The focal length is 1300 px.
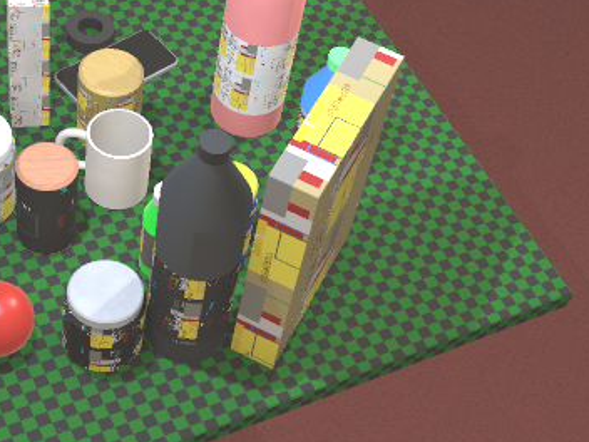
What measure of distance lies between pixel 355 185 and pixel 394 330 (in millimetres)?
184

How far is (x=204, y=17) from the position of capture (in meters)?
1.698

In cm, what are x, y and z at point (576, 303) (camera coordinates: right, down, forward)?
(56.6, 16.7, 262.2)

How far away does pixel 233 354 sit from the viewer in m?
1.392

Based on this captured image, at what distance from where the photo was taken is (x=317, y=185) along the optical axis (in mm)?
1166

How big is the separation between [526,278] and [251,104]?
1.249ft

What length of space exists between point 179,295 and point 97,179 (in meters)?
0.238

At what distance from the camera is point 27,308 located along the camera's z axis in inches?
51.90

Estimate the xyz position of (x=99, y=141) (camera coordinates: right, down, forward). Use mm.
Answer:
(-223, -91, 1484)

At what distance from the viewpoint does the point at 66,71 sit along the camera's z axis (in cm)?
159.2

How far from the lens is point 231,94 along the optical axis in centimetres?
153.4

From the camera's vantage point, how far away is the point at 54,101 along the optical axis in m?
1.571

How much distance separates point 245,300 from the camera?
132.0 cm

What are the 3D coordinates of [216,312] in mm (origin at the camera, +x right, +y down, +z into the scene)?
(-79, 92, 1312)

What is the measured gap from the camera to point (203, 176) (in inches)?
46.13
